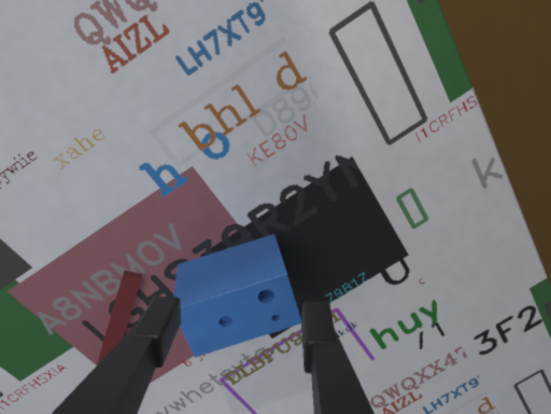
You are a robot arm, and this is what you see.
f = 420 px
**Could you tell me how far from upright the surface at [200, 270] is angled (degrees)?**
0 deg.

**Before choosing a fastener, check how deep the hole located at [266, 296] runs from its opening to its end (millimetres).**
13 millimeters.

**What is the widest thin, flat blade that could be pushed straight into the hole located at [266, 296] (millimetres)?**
10 millimeters.

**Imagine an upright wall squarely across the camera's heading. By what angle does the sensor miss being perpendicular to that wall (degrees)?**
25 deg.

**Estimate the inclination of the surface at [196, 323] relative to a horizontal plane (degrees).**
0 deg.

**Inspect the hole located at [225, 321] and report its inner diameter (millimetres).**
8 millimeters.

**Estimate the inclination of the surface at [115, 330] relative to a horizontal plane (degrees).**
0 deg.

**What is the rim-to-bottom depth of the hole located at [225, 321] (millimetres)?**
6 millimeters.

